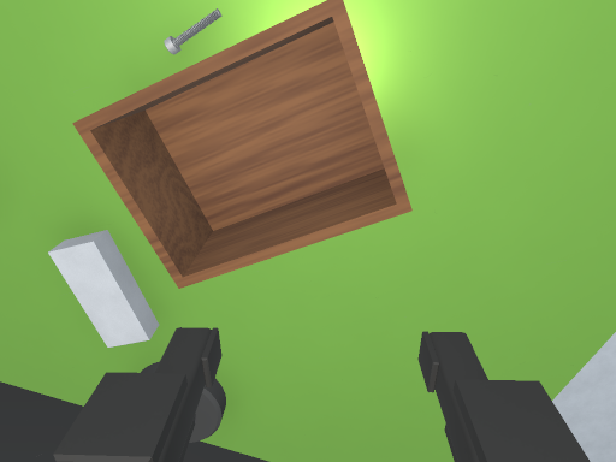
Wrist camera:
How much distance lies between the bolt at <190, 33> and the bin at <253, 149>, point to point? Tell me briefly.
My estimate is 79 mm.
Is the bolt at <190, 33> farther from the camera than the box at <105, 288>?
No
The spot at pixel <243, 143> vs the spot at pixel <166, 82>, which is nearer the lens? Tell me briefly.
Pretty sure it's the spot at pixel <166, 82>.
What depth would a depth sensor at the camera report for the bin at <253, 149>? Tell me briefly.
Roughly 271 mm.
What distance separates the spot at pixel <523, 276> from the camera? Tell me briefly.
Roughly 301 mm.
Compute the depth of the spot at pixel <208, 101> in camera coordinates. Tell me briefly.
About 259 mm from the camera.
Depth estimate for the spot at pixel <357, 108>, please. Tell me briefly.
254 mm from the camera.
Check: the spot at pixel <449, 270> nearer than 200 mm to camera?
No
